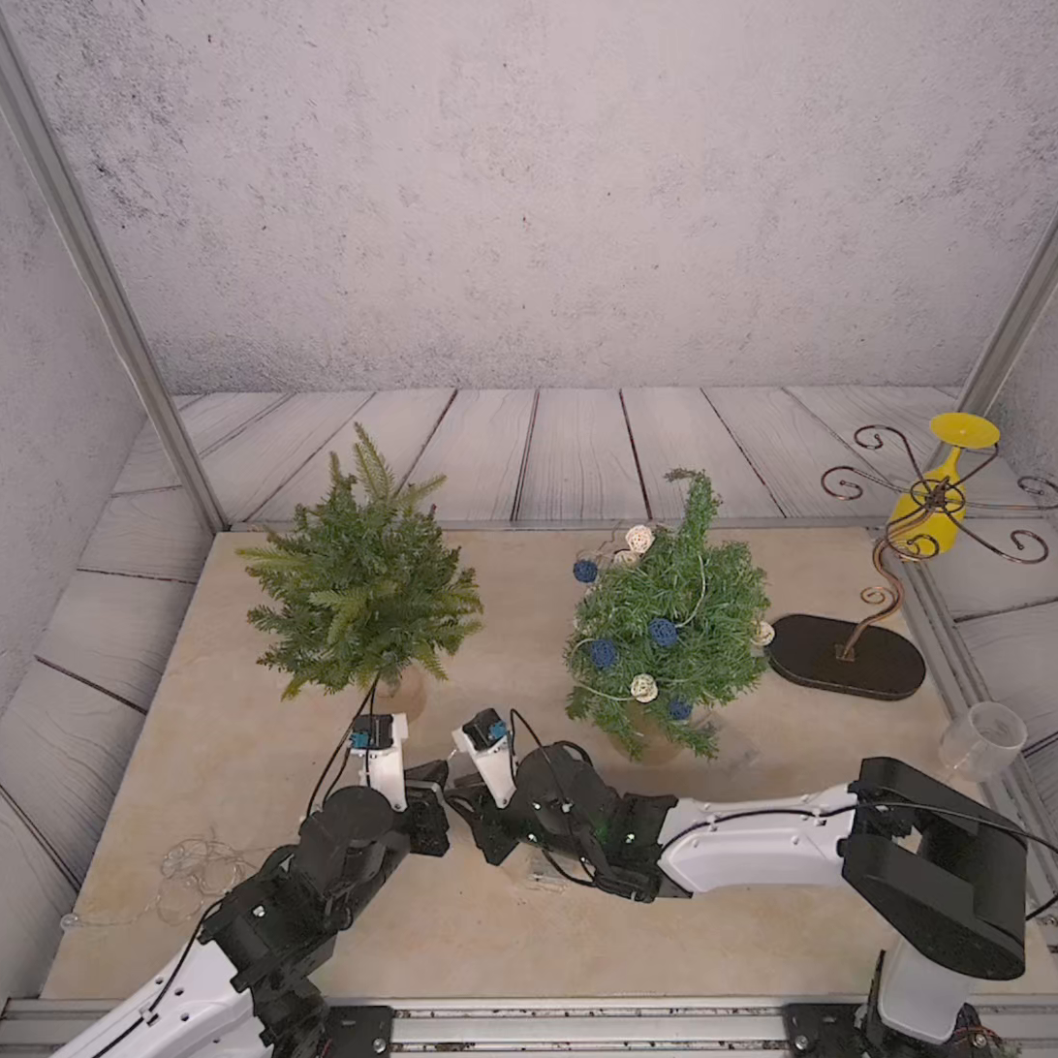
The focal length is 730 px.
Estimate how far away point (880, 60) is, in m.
0.778
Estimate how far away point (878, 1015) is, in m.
0.636
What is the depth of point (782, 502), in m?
1.257
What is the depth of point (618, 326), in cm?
101.0
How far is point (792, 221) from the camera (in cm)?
90.3
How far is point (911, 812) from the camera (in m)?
0.521
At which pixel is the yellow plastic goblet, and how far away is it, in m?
(927, 517), 0.839 m
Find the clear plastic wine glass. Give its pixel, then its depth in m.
(993, 732), 0.781 m
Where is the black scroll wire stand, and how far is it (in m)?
(937, 508), 0.823 m
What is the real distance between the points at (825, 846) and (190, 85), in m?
0.957
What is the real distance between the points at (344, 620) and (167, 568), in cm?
52.5
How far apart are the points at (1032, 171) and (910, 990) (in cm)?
89.7
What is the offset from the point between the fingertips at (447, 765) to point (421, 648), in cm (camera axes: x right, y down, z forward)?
-3.1, -12.4, 2.5
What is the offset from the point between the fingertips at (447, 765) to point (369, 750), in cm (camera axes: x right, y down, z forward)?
-5.9, -4.4, -11.8
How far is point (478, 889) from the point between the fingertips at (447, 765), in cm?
17.5
